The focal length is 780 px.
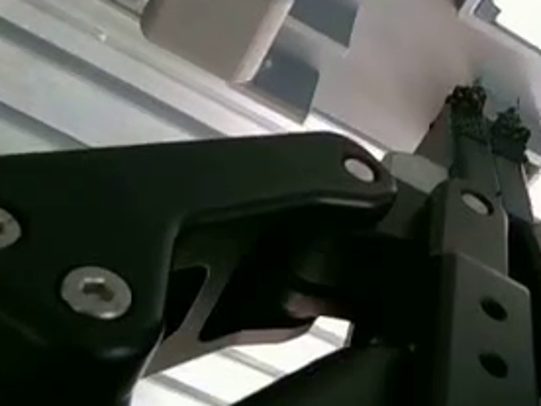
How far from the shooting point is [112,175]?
0.306 ft

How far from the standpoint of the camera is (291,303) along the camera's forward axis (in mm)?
112

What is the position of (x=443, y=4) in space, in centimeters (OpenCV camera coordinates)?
(7.1, -8.1, 31.2)

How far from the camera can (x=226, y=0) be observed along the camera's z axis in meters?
0.18

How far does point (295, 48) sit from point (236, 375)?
0.21 meters

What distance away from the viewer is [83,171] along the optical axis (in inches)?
3.63

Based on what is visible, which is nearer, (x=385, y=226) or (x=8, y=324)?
(x=8, y=324)

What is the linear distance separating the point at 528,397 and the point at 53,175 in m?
0.06

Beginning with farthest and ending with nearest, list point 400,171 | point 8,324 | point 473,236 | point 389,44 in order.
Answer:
point 389,44 > point 400,171 > point 473,236 > point 8,324

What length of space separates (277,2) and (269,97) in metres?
0.13

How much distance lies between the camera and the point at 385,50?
0.33 m

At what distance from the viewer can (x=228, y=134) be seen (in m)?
0.37

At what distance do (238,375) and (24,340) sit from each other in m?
0.39

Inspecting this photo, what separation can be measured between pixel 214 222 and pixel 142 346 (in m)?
0.02

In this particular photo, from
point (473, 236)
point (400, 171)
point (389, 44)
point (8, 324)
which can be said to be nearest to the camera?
point (8, 324)

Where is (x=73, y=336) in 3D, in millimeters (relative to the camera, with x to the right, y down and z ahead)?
(-17, 12, 72)

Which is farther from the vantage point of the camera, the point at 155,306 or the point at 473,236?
the point at 473,236

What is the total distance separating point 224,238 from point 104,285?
0.02 meters

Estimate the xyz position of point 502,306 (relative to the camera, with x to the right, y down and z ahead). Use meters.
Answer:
(0.028, 0.013, 0.091)

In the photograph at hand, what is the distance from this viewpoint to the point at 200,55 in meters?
0.19

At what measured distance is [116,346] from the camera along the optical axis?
73mm

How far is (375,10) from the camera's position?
12.55 inches
